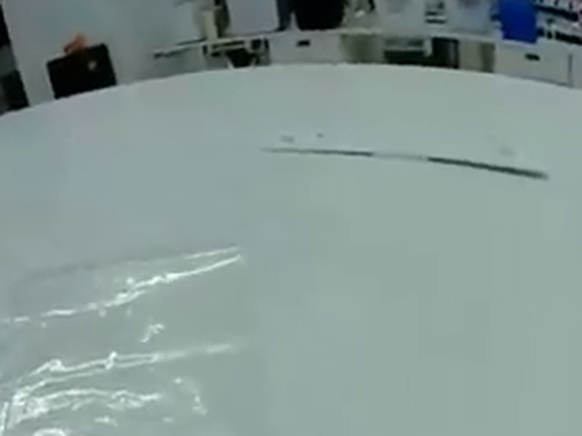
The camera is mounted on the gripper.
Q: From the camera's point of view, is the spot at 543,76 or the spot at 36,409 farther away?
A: spot at 543,76
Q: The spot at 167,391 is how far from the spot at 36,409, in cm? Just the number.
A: 7.1
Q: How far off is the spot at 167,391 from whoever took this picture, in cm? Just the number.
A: 18.5
